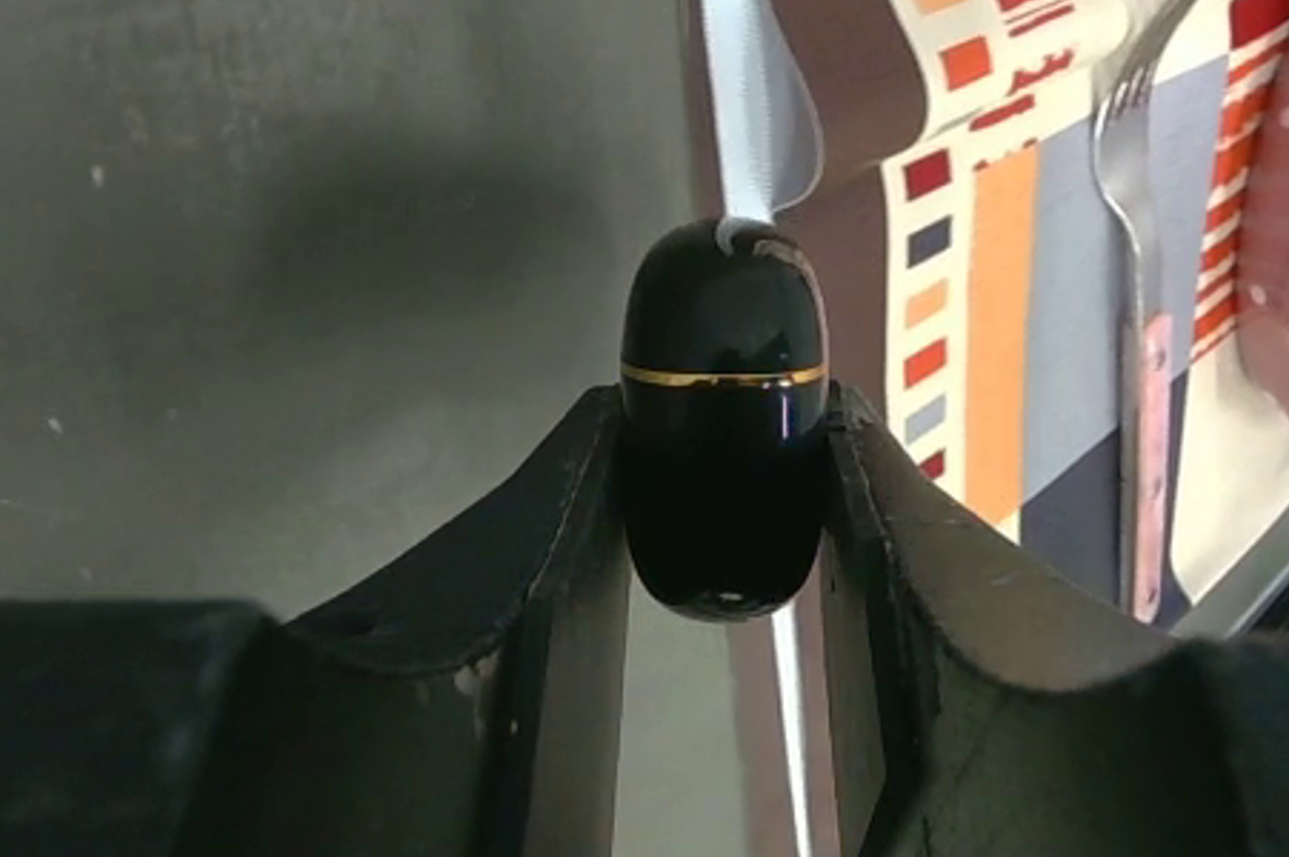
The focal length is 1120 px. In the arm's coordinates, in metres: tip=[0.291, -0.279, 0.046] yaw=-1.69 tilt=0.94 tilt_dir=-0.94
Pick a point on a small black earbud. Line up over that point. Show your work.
Small black earbud: pixel (724, 369)
Where the gripper would land: (580, 358)
Error right in the picture ≈ -0.020 m, ignoring height (the point only appears right of the landing spot because of the viewpoint)
Error up in the picture ≈ 0.018 m
Picture right, in the arm's axes = (cos(yaw), sin(yaw)) = (cos(-1.69), sin(-1.69)) = (-0.119, -0.993)
Picture up, in the arm's axes = (-sin(yaw), cos(yaw)) = (0.993, -0.119)
Move = error right × picture right + error up × picture up = -0.020 × (-0.119, -0.993) + 0.018 × (0.993, -0.119) = (0.020, 0.018) m
New position = tip + move = (0.291, -0.279) + (0.020, 0.018) = (0.311, -0.261) m
Length of the move = √(0.020² + 0.018²) = 0.027 m
Lined up before moving (within 0.02 m)? 0.027 ≥ 0.02, so no
